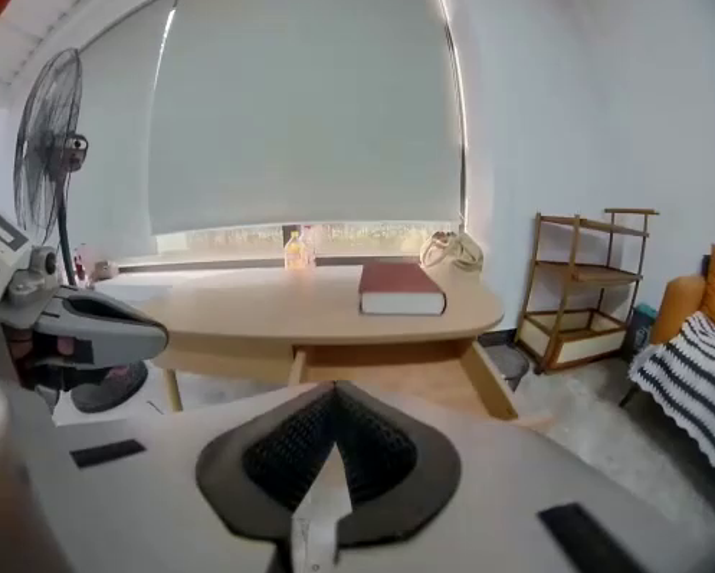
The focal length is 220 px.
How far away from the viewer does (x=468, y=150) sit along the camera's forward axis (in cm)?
92.5

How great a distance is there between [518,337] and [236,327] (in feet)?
4.400

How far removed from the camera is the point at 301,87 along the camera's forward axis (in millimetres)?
793

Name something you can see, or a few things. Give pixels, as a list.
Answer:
- fan [52, 124]
- wooden shelf [593, 277]
- table [292, 311]

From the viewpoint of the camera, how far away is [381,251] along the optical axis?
1.105 metres

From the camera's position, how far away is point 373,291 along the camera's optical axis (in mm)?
415

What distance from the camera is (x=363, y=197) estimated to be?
99.1 cm

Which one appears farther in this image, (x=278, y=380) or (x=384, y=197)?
(x=384, y=197)

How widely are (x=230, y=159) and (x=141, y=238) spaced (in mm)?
776

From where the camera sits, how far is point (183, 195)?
2.902 ft

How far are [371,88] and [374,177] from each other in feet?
1.545

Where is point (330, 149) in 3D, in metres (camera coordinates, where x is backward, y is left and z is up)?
(-0.906, 0.120, 0.652)

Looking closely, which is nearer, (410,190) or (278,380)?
(278,380)

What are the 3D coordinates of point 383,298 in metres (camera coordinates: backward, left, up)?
(-0.412, -0.050, -0.023)

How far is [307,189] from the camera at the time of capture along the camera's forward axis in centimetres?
95.2

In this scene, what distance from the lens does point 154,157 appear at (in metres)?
0.793

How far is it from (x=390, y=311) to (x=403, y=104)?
1.061 m
